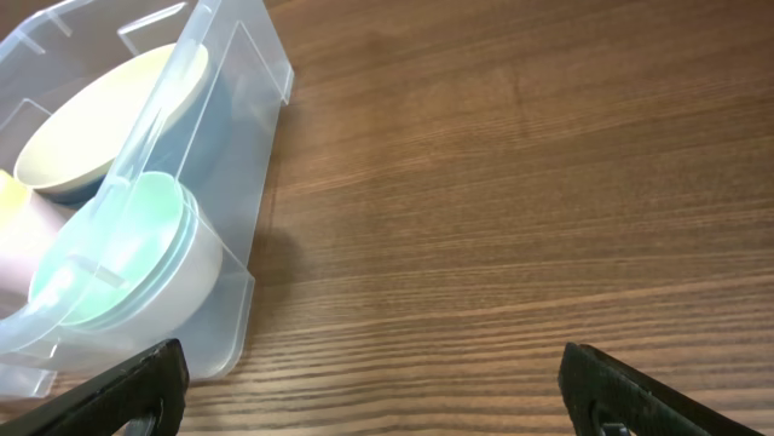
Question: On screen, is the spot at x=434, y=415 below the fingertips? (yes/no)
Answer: Yes

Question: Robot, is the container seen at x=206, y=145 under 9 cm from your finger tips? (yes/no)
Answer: No

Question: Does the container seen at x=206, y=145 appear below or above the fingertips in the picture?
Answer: Above

